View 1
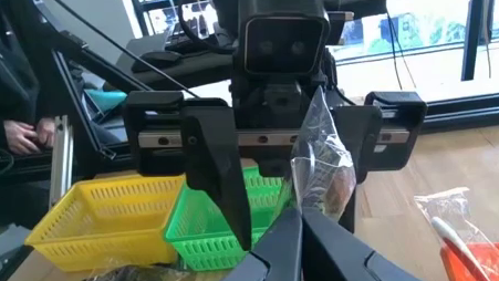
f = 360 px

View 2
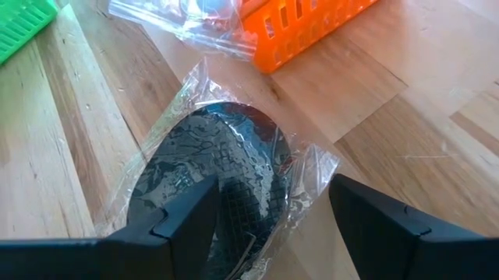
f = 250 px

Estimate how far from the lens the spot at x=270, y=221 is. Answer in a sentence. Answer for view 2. The image puts the spot at x=270, y=221 at a depth of 10.1 centimetres.
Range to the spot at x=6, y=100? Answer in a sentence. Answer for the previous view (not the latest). The spot at x=6, y=100 has a depth from the camera of 119.8 centimetres.
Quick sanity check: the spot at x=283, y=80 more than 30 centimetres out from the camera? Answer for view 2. no
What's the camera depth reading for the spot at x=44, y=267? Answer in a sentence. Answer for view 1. The spot at x=44, y=267 sits 41.5 centimetres from the camera.
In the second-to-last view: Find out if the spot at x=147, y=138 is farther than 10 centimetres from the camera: yes
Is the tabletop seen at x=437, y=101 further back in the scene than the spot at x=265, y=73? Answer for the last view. no
